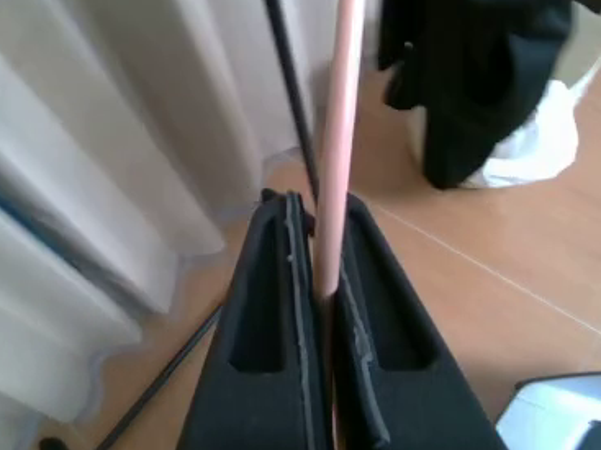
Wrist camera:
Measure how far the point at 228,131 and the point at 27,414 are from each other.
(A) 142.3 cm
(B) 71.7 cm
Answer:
B
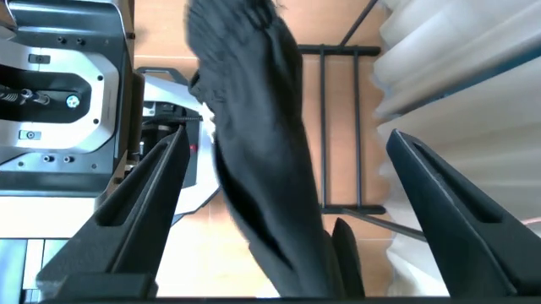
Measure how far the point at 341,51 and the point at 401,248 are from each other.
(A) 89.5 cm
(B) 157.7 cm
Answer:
A
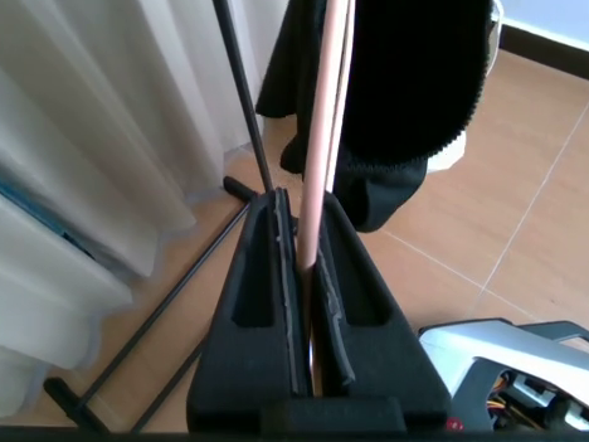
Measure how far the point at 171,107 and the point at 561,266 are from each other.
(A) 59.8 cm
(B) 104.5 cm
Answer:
B
